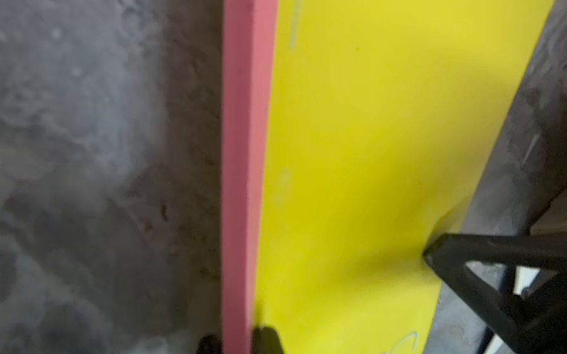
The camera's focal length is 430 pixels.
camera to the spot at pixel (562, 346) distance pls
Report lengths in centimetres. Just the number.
19.8
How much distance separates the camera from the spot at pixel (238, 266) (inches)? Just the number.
3.4
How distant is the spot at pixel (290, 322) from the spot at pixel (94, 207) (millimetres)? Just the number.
79
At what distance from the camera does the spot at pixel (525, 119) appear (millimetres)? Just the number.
221
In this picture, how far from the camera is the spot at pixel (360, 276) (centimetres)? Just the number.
15.9
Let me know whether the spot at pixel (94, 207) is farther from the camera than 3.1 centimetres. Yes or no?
yes
